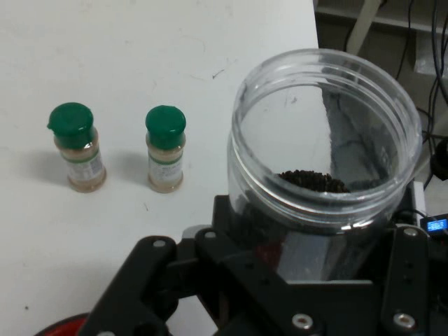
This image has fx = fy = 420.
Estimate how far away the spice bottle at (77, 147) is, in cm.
36.6
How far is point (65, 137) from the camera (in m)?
0.36
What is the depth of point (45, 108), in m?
0.49
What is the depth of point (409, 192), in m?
1.09
